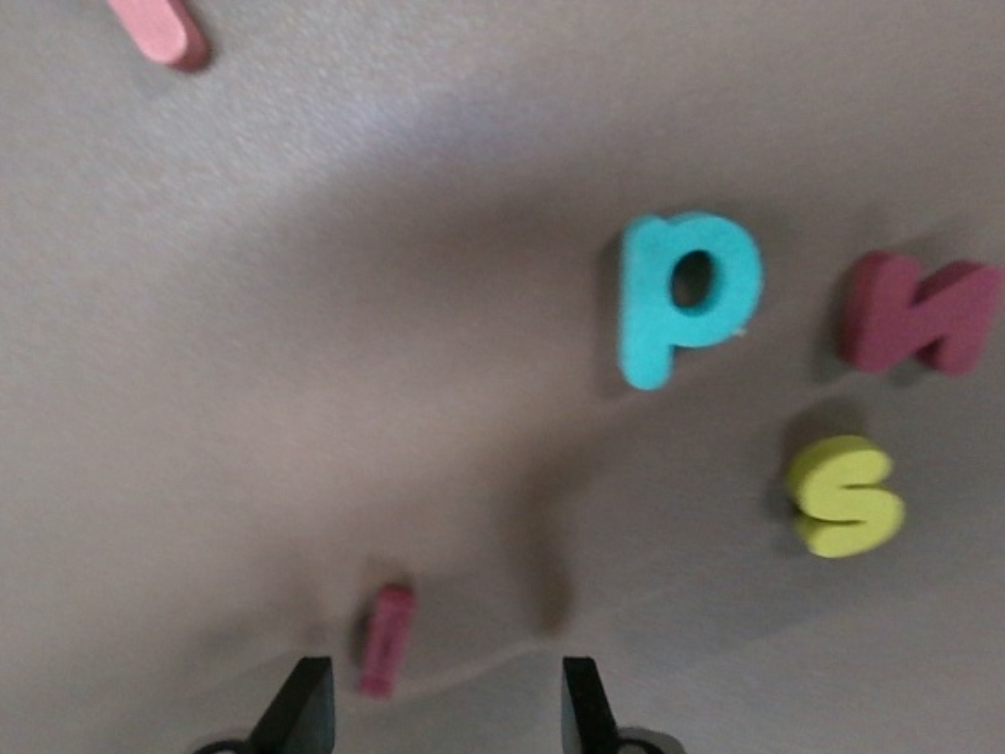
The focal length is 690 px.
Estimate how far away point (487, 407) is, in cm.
14.0
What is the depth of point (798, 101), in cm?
12.1
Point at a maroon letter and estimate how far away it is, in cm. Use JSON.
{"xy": [919, 314], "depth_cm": 12.8}
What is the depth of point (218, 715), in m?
0.167
